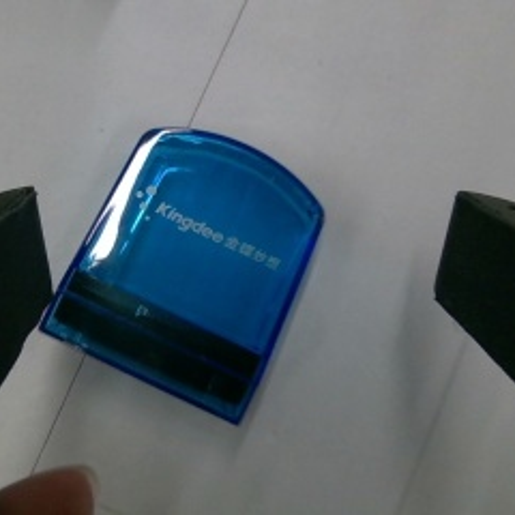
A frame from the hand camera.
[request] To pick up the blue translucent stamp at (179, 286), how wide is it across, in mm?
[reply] 49 mm wide.
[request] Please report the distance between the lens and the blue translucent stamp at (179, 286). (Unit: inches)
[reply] Maybe 4.2 in.
